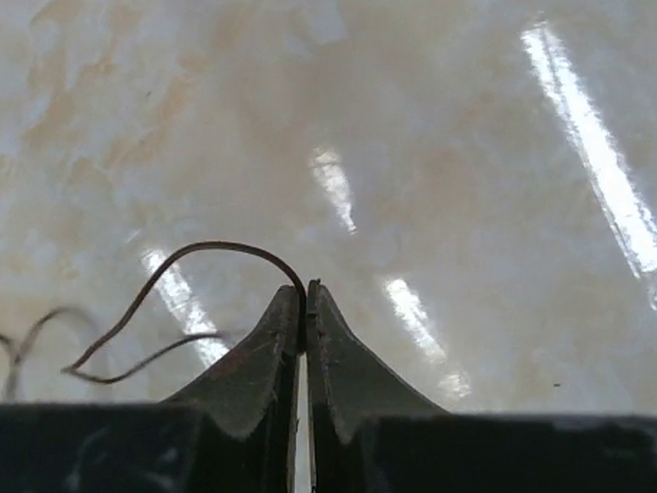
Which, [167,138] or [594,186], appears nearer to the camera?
[594,186]

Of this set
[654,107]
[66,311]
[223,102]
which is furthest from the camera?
[66,311]

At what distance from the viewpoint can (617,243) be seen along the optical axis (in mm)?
187

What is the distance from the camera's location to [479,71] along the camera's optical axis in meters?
0.180

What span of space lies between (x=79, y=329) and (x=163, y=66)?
0.117 meters

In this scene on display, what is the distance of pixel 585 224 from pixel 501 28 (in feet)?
0.230

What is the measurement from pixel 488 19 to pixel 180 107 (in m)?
0.110

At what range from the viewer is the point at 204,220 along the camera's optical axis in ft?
0.700

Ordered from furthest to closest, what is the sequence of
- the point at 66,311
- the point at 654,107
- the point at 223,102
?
the point at 66,311 → the point at 223,102 → the point at 654,107

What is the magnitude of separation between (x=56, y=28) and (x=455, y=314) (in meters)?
0.181

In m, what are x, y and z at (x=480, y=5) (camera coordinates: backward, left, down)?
(-0.174, -0.048, -0.076)

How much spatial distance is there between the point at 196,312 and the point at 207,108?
0.264ft

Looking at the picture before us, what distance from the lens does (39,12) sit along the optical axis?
0.667ft

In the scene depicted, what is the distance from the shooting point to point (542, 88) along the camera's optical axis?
0.178 meters

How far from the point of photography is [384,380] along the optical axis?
0.284 feet

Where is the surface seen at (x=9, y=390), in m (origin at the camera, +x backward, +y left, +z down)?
(-0.256, 0.146, 0.066)

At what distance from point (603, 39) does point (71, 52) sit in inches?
7.28

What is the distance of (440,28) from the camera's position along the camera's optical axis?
0.586 ft

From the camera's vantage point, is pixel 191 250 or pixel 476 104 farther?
pixel 191 250

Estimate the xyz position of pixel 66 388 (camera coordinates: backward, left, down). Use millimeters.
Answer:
(-249, 116, 63)

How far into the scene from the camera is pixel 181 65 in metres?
0.198

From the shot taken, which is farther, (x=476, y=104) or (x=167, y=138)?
(x=167, y=138)

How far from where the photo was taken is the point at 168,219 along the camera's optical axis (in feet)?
0.710
